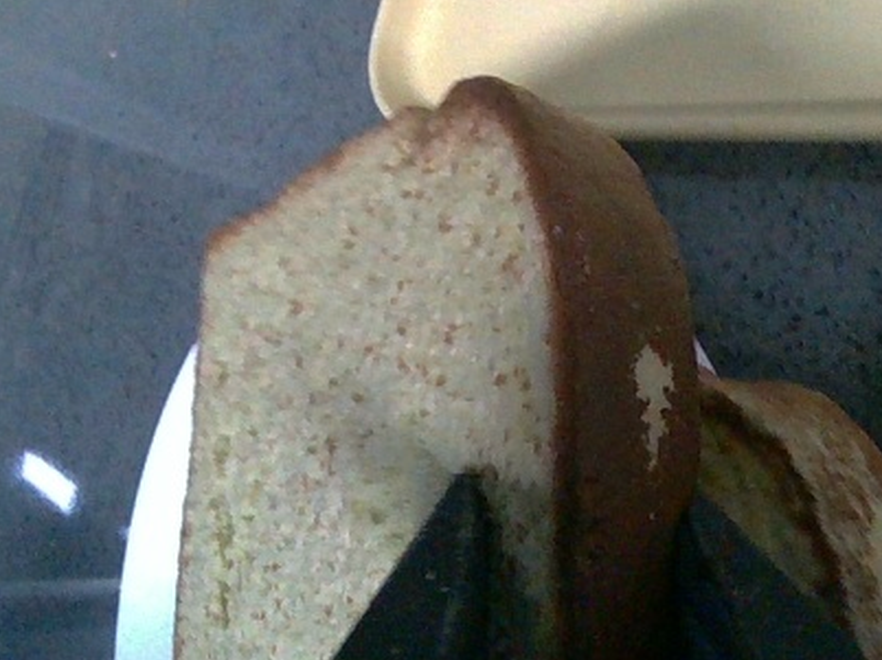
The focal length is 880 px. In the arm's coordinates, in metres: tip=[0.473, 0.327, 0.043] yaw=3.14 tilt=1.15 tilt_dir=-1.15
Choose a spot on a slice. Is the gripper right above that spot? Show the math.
Slice: pixel (363, 430)
Going straight down, the gripper lands at: (573, 502)
Error right in the image ≈ -0.025 m
Error up in the image ≈ 0.011 m
Image right, in the arm's axes = (cos(yaw), sin(yaw)) = (cos(3.14), sin(3.14)) = (-1.000, 0.002)
Image up, in the arm's axes = (-sin(yaw), cos(yaw)) = (-0.002, -1.000)
Move = error right × image right + error up × image up = -0.025 × (-1.000, 0.002) + 0.011 × (-0.002, -1.000) = (0.025, -0.011) m
New position = tip + move = (0.473, 0.327) + (0.025, -0.011) = (0.498, 0.316) m
Length of the move = √(0.025² + (-0.011)²) = 0.027 m
Lined up (within 0.02 m)? 0.027 ≥ 0.02, so no
